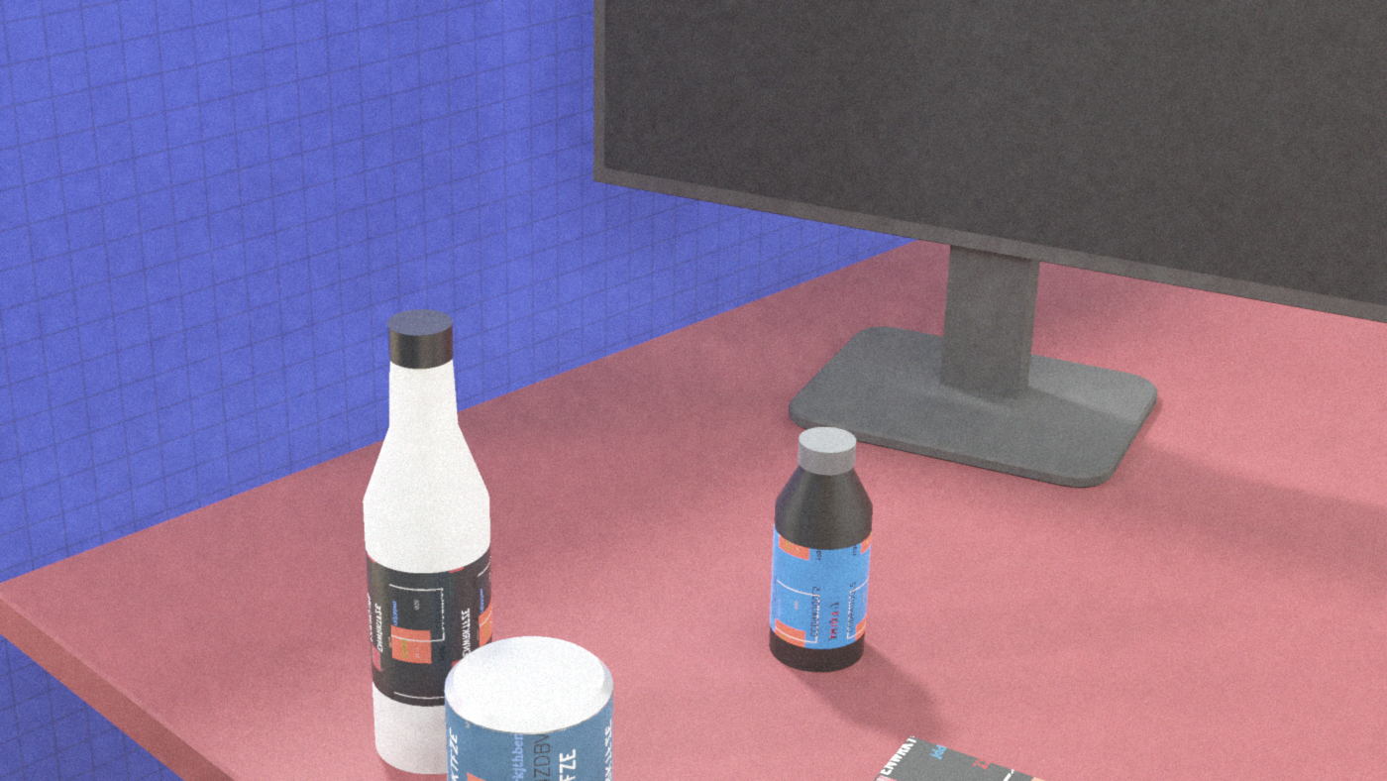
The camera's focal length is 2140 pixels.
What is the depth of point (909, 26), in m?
1.356
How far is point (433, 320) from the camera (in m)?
0.988
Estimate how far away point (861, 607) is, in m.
1.145
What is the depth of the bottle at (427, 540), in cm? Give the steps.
True size ≈ 5.8 cm
Opposite edges: (365, 543), (489, 539)
Apparent size = sqrt((489 - 365)^2 + (543 - 539)^2) = 124 px
Distance from the camera = focal length * true size / apparent size = 2140 * 5.8 / 124 = 100.1 cm
